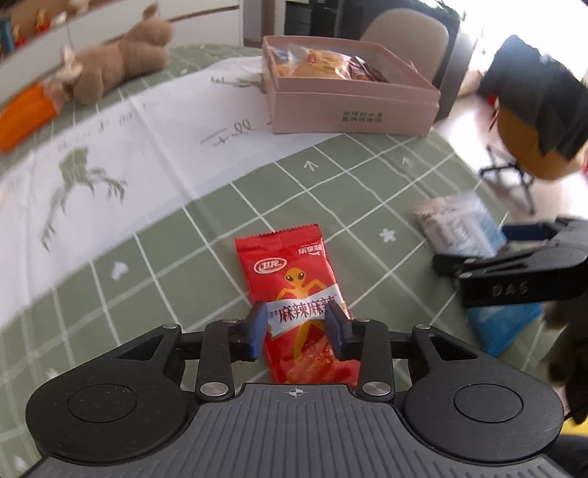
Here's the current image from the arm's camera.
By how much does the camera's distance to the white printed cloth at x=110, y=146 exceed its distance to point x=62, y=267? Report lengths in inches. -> 3.5
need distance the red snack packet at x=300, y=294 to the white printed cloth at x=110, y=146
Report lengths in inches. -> 11.4
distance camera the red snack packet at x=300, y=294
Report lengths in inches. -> 6.0
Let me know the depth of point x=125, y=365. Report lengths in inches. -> 2.5
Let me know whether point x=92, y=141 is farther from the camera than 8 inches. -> yes
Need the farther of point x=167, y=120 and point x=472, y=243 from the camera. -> point x=167, y=120
